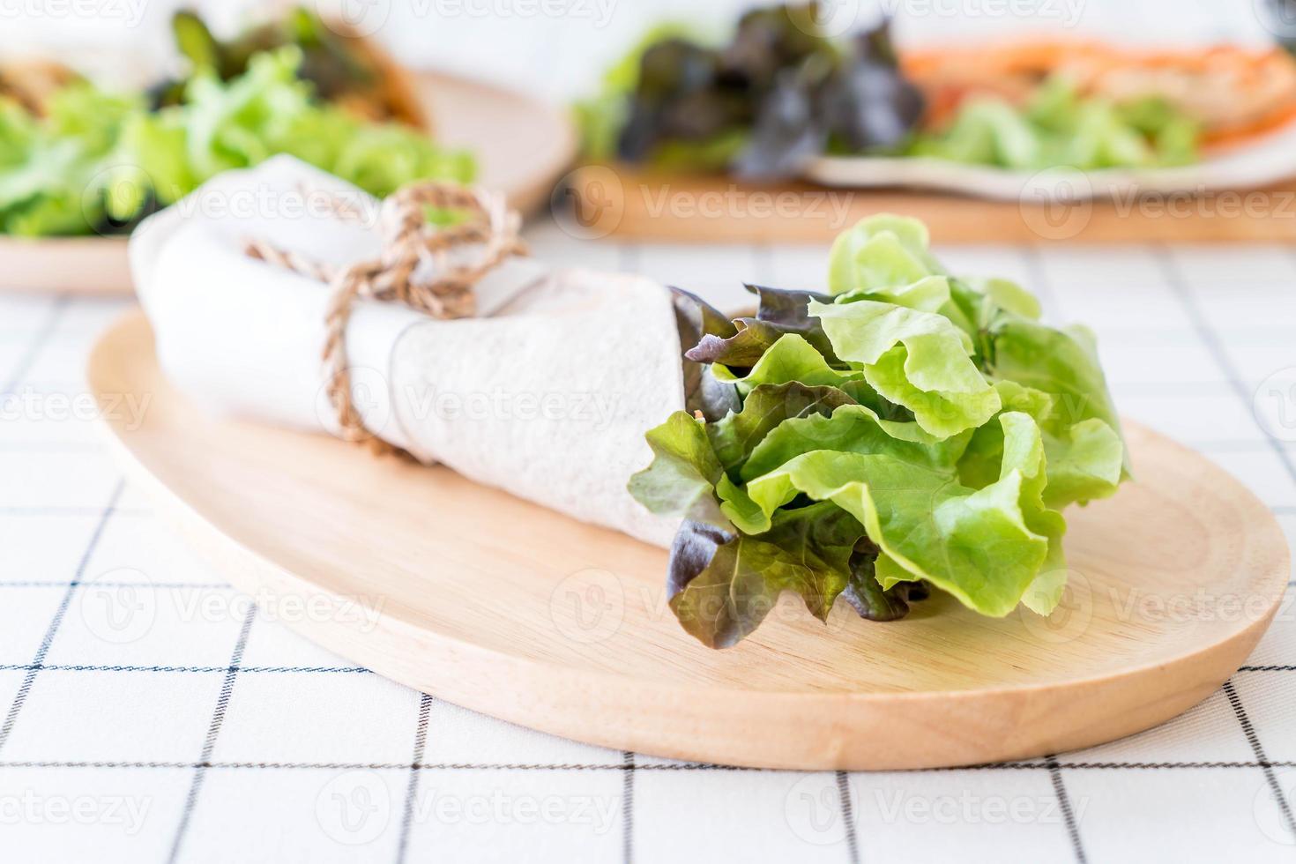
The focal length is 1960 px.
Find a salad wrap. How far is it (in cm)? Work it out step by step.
Location: (684, 405)
Opposite edges: (140, 289), (1112, 491)
Size in the image = sqrt((1112 - 140)**2 + (491 - 289)**2) = 993 px
Real size ~ 21.5 cm
Depth = focal length * real size / size in the image = 1960 * 21.5 / 993 = 42.4 cm
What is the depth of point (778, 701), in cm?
38.6
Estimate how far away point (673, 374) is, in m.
0.429
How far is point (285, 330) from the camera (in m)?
0.468
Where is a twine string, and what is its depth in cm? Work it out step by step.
Location: (405, 272)
Opposite edges: (323, 347), (494, 192)
Size in the image = sqrt((494 - 323)**2 + (347 - 192)**2) = 231 px
Real size ~ 5.7 cm
Depth = focal length * real size / size in the image = 1960 * 5.7 / 231 = 48.4 cm
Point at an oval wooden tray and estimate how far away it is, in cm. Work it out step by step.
Location: (623, 640)
Opposite edges: (134, 477), (1232, 667)
Size in the image = sqrt((1232 - 134)**2 + (667 - 477)**2) = 1114 px
Real size ~ 23.8 cm
Depth = focal length * real size / size in the image = 1960 * 23.8 / 1114 = 41.9 cm
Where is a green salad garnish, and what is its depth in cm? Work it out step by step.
Location: (879, 444)
Opposite edges: (637, 499), (1105, 390)
Size in the image = sqrt((1105 - 637)**2 + (499 - 390)**2) = 481 px
Real size ~ 9.9 cm
Depth = focal length * real size / size in the image = 1960 * 9.9 / 481 = 40.3 cm
